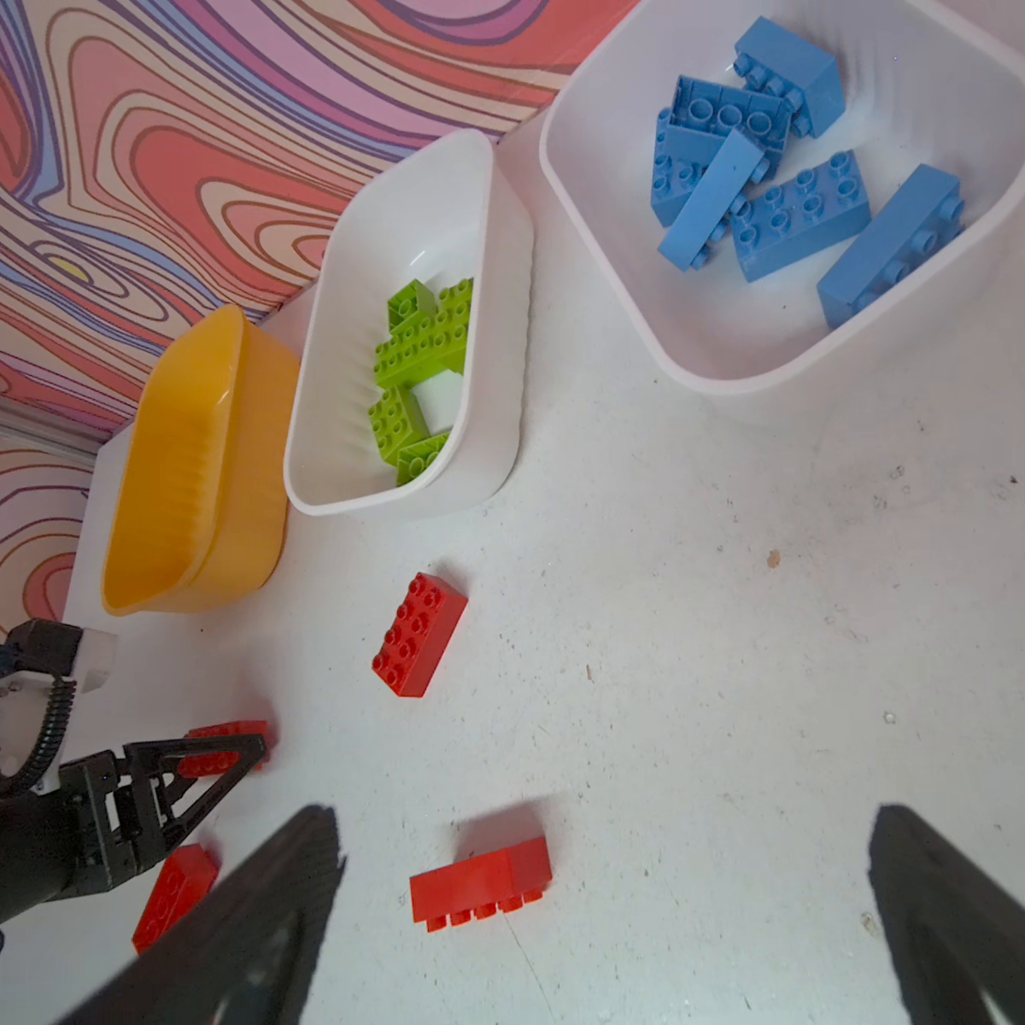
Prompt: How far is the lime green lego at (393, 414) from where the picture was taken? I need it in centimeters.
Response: roughly 40.9cm

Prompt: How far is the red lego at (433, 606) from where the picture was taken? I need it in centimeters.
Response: roughly 34.5cm

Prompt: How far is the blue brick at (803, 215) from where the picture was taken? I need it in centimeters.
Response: roughly 28.3cm

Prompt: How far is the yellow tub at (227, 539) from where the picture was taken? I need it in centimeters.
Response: roughly 42.7cm

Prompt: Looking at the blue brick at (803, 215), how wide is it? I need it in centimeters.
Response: roughly 3.6cm

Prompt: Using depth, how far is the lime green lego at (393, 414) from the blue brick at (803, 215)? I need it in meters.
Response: roughly 0.286m

